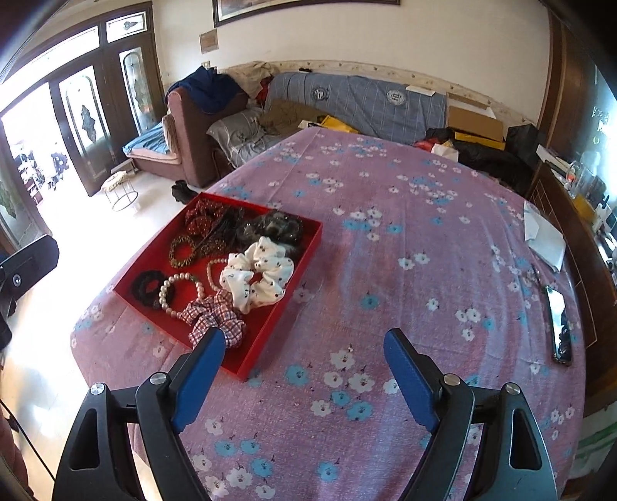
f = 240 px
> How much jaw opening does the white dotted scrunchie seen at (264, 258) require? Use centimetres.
roughly 7.9 cm
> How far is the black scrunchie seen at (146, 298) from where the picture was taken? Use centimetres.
roughly 28.1 cm
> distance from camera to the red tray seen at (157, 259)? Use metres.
roughly 0.327 m
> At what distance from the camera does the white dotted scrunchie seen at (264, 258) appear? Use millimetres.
roughly 267 mm
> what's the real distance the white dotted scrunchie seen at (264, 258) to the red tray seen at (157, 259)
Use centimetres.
roughly 20.0 cm
